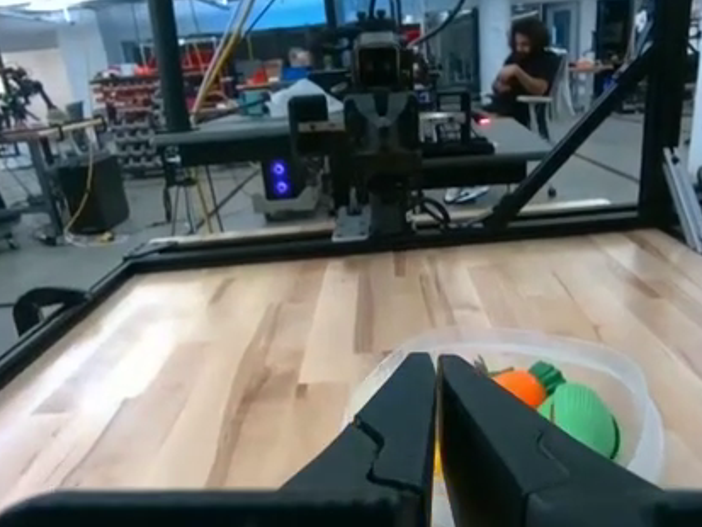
how far the point at 38,175 from the seated person at 524,55
A rough figure will do. Say it as you would aloud.
Answer:
three thousand two hundred four millimetres
What's the distance between the point at 225,237 and the point at 215,277? A rough figure will do. Say it as you would aloud.
Answer:
one hundred nineteen millimetres
Is the seated person at 524,55 nearer than 1000 millimetres to the camera or not? (Y/N)
Answer:
N
